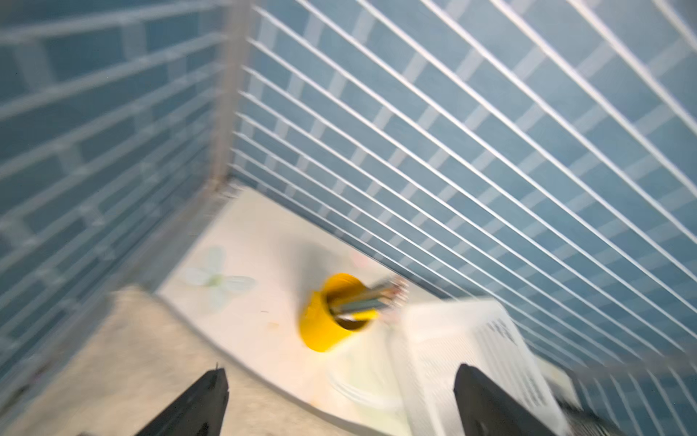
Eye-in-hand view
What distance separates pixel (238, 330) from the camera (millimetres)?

401 mm

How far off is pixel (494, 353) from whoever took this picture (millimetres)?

572 mm

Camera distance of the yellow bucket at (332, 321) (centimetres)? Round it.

36 cm

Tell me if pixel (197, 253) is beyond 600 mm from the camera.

No

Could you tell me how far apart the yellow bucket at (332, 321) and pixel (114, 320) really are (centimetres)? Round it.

30 cm

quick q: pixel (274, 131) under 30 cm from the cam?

No

